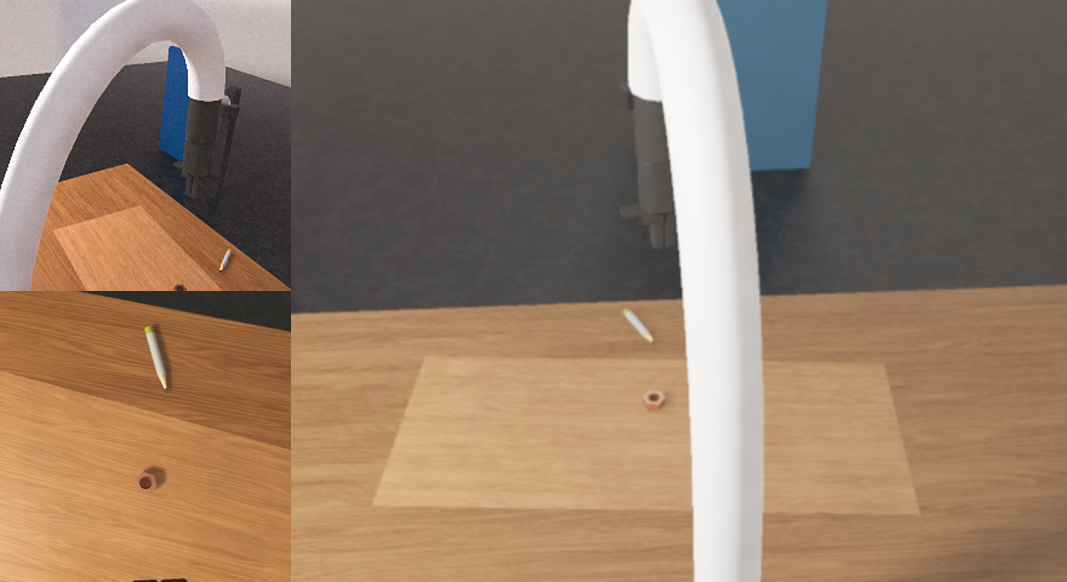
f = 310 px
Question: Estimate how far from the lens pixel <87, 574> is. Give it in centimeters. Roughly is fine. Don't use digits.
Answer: forty centimetres

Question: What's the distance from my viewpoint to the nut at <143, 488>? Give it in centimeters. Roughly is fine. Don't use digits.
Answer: thirty-nine centimetres

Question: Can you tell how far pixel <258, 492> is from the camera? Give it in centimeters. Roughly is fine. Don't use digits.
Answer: forty centimetres

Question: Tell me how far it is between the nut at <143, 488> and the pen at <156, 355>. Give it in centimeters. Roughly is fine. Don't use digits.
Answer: seventeen centimetres

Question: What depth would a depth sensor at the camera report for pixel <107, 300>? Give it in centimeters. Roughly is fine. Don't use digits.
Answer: forty-one centimetres

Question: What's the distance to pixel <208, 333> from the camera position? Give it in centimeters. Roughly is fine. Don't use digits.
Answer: forty-one centimetres

